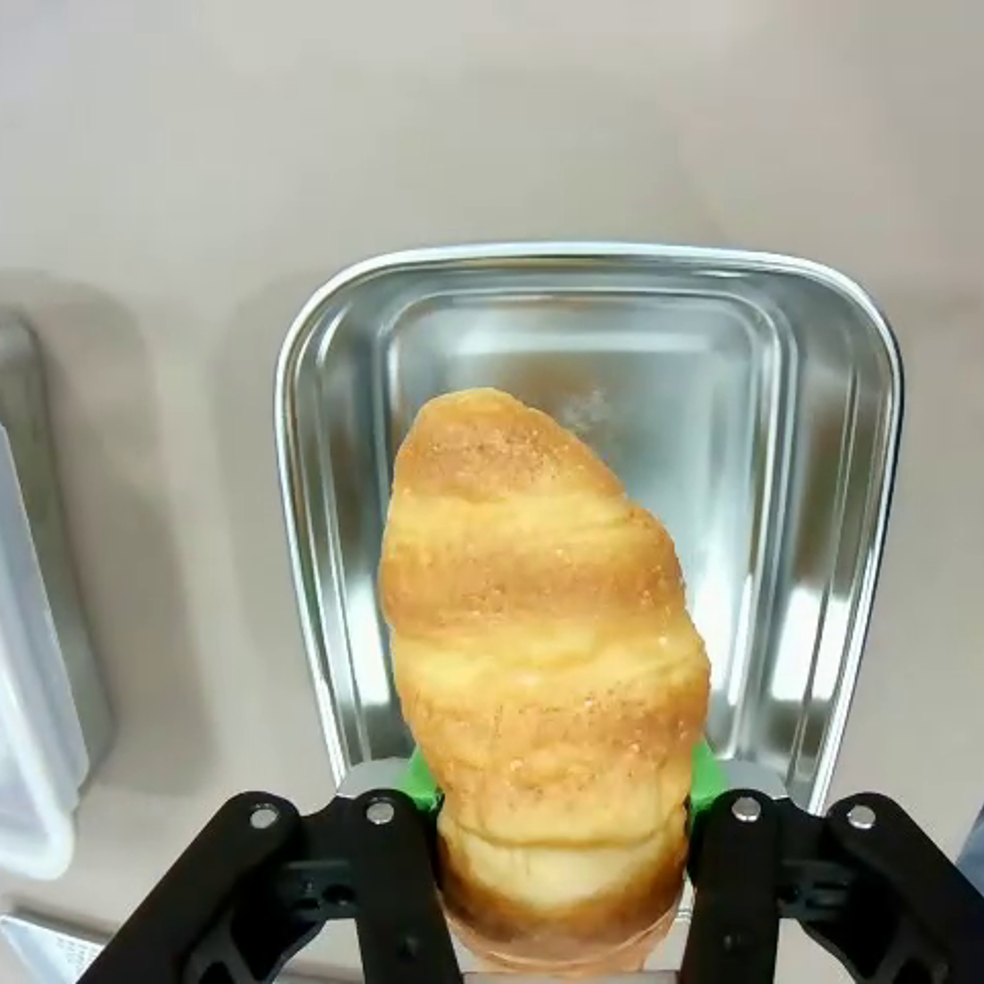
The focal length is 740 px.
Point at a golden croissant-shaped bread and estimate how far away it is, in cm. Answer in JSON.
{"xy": [544, 657], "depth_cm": 9.7}
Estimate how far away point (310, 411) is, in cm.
14.6
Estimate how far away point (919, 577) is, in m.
0.218
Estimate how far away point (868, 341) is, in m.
0.139
